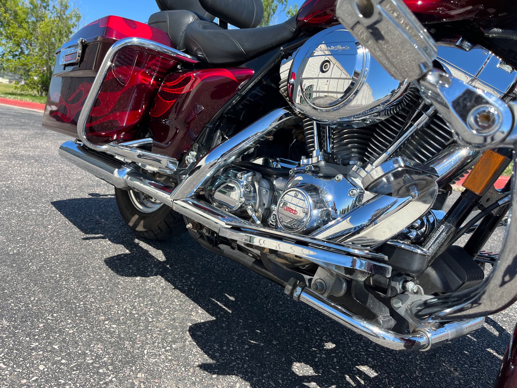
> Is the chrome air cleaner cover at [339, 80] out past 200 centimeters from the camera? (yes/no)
no
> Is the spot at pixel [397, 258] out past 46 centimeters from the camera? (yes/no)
yes
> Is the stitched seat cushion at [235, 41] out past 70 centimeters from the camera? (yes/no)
yes
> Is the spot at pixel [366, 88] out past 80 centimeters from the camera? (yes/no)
yes
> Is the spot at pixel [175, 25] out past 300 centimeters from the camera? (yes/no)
no
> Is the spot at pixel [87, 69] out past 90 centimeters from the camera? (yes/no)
yes
